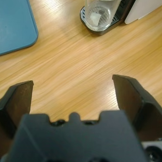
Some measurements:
Tell me the distance from the viewpoint to the coffee at 97,17. -> 0.247 m from the camera.
Tell me the distance from the viewpoint to the point at 108,97. -> 0.272 m from the camera.
Tell me the distance from the viewpoint to the point at 51,83. -> 0.273 m from the camera.
Tell me the distance from the viewpoint to the point at 3,78. -> 0.270 m from the camera.
Tell me the distance from the viewpoint to the point at 6,82. -> 0.268 m from the camera.
Tell me the distance from the viewpoint to the point at 7,35. -> 0.298 m from the camera.
distance from camera to the point at 76,29? -> 0.313 m, roughly.
Give me the range from the camera to the point at 121,48. -> Close to 0.305 m.
